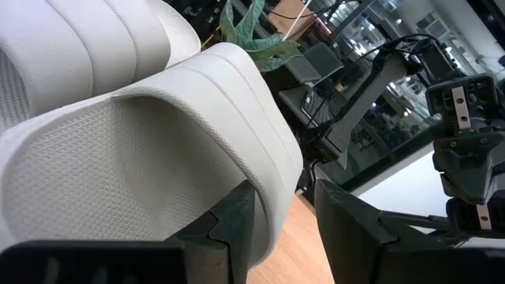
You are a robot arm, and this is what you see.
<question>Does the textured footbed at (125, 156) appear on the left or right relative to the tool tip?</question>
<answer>To bring the tool in line with the textured footbed at (125, 156), nudge it left.</answer>
